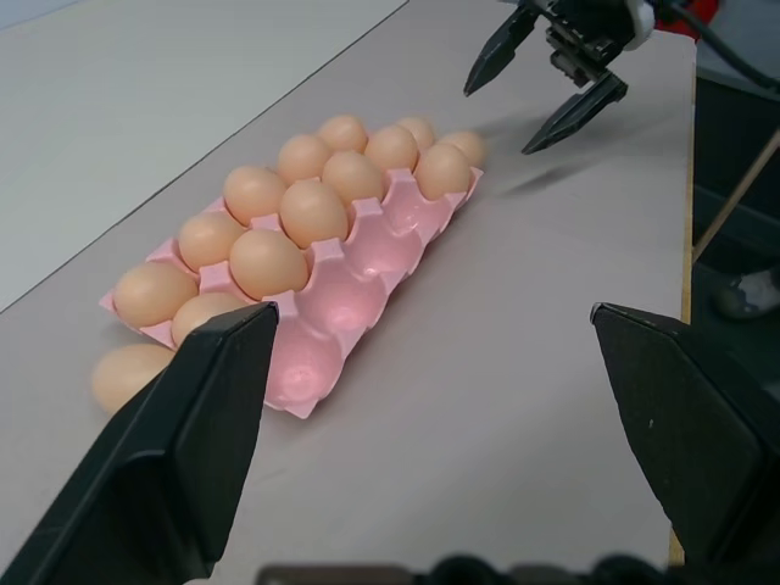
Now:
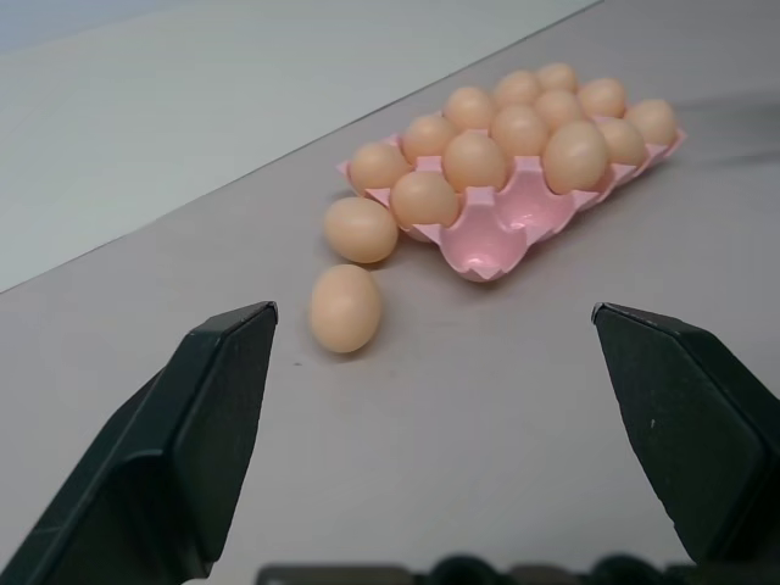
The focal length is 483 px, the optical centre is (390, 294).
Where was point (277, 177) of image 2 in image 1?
[29, 321]
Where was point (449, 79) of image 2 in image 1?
[232, 142]
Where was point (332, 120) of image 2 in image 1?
[95, 223]
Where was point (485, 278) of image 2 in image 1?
[304, 416]
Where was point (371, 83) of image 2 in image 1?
[139, 164]
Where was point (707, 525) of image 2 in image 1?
on the gripper
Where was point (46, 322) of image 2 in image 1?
out of view
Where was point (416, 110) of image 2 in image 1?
[199, 189]
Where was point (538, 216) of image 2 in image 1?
[352, 305]
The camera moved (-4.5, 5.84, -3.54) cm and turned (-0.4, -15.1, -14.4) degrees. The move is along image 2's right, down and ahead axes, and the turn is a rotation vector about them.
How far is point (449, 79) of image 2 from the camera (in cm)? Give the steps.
In image 1: (232, 142)
Lens distortion: small
With the camera's turn undone = (232, 142) rotated by (0.4, 15.1, 14.4) degrees = (404, 127)
Parallax in y = 127 - 79 = 48 px
Pixels from centre = 127 - 294 = -167 px
Depth = (focal length * move down - pixels from centre * move ahead) / parallax = (483 * 5.84 - (-167) * (-3.54)) / 48 = (2820.72 - 591.18) / 48 = 2229.54 / 48 = 46.4 cm
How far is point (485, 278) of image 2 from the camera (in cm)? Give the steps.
In image 1: (304, 416)
Lens distortion: small
With the camera's turn undone = (304, 416) rotated by (0.4, 15.1, 14.4) degrees = (404, 401)
Parallax in y = 401 - 278 = 123 px
Pixels from centre = 401 - 294 = 107 px
Depth = (focal length * move down - pixels from centre * move ahead) / parallax = (483 * 5.84 - 107 * (-3.54)) / 123 = (2820.72 - (-378.78)) / 123 = 3199.5 / 123 = 26.0 cm
